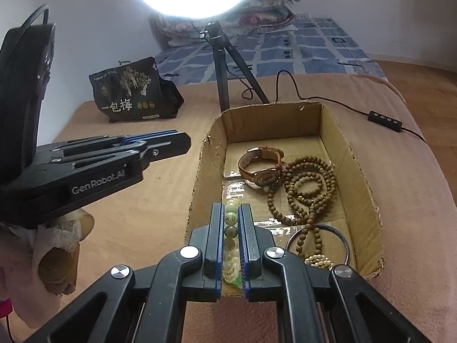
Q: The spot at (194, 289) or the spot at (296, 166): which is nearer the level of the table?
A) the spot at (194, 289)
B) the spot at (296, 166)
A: B
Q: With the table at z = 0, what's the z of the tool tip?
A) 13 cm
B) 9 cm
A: A
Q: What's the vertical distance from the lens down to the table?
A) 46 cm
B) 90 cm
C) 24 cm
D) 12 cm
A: C
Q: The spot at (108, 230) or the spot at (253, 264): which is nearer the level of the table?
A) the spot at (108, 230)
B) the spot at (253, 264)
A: A
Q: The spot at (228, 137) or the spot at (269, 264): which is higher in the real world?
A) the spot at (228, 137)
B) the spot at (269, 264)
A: B
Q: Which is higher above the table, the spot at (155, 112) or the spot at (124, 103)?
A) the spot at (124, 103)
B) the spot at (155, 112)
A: A
